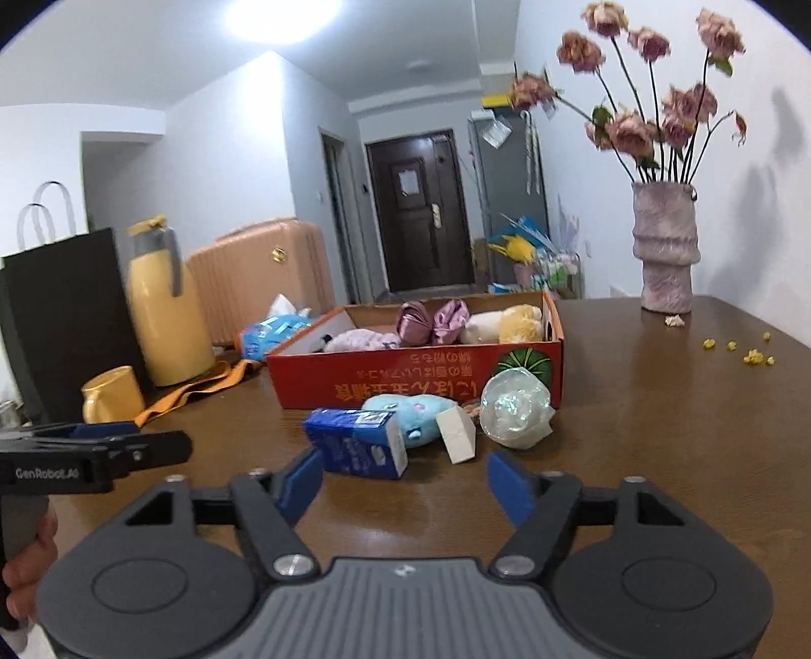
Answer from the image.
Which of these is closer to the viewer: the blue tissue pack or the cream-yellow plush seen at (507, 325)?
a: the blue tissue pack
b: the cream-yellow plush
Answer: a
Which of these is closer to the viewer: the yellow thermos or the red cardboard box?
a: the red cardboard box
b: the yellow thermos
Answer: a
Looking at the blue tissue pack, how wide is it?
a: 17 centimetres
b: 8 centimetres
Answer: b
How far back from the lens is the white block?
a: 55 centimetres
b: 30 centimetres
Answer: b
